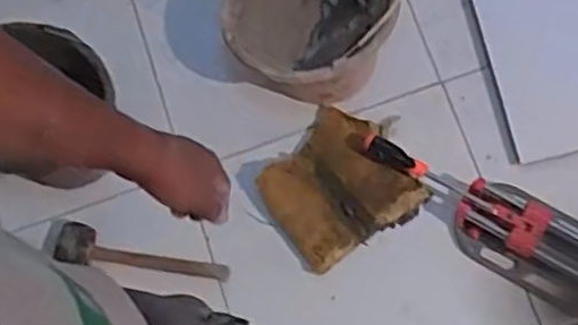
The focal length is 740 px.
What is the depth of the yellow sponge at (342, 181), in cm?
130.8
